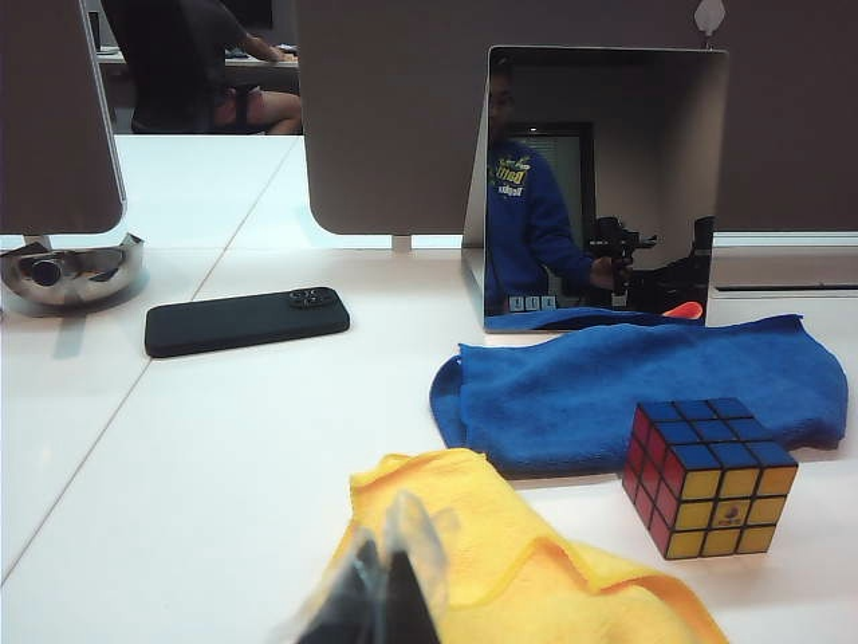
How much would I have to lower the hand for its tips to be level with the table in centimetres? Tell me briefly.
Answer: The drop is 16.6 cm.
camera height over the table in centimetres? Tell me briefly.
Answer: It's 24.3 cm up.
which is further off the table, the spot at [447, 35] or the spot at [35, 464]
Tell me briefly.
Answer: The spot at [447, 35] is higher.
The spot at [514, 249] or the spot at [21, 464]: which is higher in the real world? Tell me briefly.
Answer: It's the spot at [514, 249].
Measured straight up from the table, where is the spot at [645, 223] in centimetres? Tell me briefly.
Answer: Its height is 8.8 cm.
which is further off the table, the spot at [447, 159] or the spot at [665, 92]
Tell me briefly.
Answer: The spot at [665, 92] is higher.
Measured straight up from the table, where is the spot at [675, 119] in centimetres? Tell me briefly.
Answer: It's 17.1 cm up.
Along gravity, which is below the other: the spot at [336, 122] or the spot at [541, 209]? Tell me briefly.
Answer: It's the spot at [541, 209].
